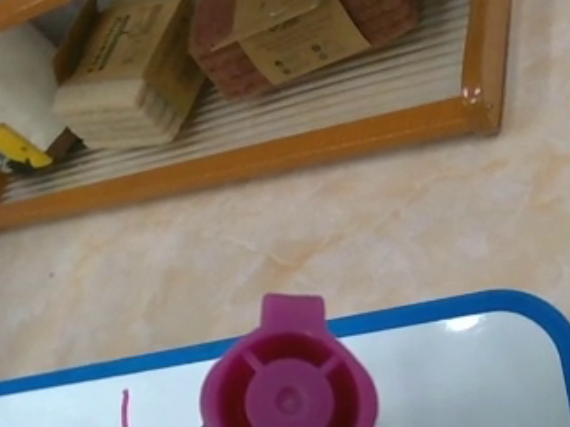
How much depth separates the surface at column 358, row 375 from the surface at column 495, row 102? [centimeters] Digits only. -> 31.2
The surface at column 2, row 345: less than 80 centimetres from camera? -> yes
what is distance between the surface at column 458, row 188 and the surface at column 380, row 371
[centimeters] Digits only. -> 21.4
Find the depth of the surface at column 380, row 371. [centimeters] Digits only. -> 19.1
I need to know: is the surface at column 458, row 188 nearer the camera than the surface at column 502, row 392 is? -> no
